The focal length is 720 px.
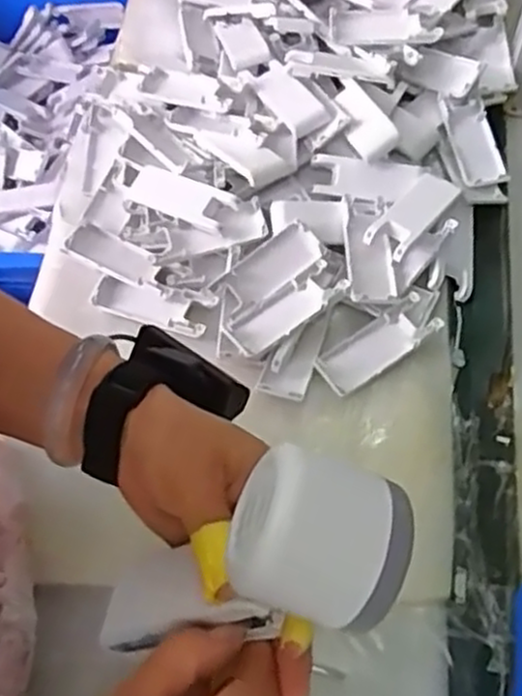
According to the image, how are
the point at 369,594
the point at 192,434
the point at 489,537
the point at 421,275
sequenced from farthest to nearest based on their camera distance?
the point at 421,275 → the point at 489,537 → the point at 192,434 → the point at 369,594

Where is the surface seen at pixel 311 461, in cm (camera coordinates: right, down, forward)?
(1.9, 4.3, 27.6)

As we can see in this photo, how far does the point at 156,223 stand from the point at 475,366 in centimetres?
29.3

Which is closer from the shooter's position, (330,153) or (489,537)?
(489,537)

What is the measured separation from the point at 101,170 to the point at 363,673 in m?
0.469

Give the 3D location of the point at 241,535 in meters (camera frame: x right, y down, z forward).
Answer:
(-0.008, 0.070, 0.277)

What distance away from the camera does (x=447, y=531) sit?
52.3 centimetres

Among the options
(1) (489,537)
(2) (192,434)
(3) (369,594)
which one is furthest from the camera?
(1) (489,537)

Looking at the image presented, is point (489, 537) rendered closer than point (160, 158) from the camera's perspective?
Yes

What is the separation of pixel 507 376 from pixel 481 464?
77 millimetres

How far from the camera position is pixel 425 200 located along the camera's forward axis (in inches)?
24.23

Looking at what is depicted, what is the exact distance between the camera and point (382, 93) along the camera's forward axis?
2.157 feet

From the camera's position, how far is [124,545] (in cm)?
52.9

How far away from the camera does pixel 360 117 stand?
63.3cm

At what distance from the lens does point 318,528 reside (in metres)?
0.272

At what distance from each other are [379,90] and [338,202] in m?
0.126

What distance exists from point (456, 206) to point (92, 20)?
2.165 feet

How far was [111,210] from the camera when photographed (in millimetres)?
642

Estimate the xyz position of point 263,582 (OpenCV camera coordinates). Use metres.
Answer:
(0.001, 0.086, 0.270)

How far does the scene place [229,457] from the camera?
0.326 metres

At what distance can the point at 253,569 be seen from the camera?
271 millimetres

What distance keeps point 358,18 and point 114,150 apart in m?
0.265

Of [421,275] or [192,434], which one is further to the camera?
[421,275]
